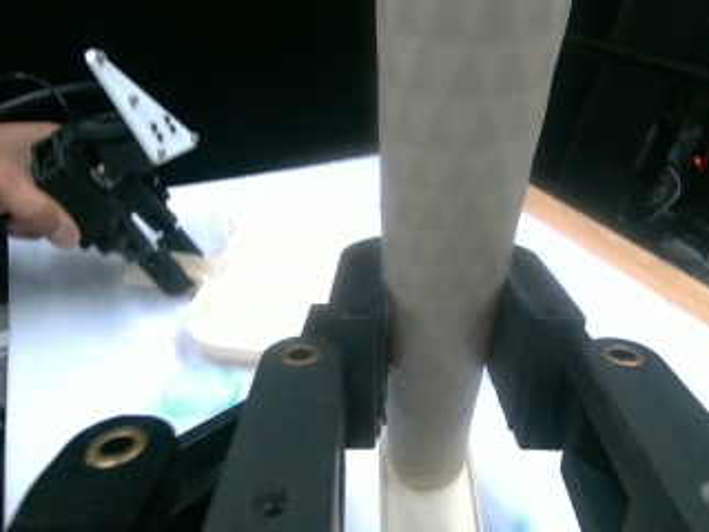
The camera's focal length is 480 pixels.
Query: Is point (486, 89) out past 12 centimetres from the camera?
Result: No
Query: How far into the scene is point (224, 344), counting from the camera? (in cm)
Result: Approximately 35.1 centimetres.
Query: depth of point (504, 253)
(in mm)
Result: 82 millimetres from the camera.
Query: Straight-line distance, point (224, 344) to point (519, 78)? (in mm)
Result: 322 millimetres or so.
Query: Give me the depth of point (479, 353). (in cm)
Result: Close to 9.5 centimetres.
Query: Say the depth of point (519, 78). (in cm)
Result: Roughly 6.1 centimetres.
